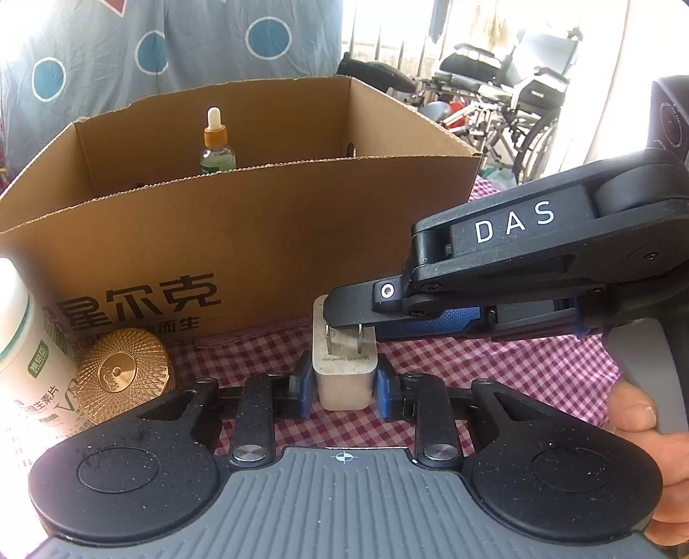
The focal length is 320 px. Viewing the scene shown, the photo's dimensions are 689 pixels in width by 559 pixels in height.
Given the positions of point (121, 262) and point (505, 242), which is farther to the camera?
point (121, 262)

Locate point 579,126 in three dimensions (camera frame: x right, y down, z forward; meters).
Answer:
(0.753, -0.497, 0.761)

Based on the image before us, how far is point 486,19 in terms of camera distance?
4.146 feet

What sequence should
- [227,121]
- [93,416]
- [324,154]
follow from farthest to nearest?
[324,154], [227,121], [93,416]

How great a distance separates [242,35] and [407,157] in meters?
1.399

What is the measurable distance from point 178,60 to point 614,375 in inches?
61.97

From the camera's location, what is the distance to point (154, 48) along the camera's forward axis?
0.913m

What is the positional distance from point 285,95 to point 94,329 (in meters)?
0.267

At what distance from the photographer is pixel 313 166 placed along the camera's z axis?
13.6 cm

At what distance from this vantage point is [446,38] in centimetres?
135.2

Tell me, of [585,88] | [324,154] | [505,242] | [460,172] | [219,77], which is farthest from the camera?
[219,77]

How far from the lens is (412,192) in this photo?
16.5 cm

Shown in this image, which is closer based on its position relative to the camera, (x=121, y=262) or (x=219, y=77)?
(x=121, y=262)

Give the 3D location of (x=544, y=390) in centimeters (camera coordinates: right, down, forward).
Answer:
(13.6, 7.5, 18.3)

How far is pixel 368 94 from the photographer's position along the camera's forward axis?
265mm

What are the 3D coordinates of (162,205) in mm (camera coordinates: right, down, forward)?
(-78, -32, 122)

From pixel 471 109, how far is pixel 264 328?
1.020m

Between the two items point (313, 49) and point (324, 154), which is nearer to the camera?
point (324, 154)

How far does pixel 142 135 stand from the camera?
0.257 m

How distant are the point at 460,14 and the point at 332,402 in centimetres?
198.4

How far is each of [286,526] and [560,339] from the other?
0.250 m

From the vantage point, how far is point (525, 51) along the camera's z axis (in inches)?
41.90

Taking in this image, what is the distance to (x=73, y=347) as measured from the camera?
4.63 inches
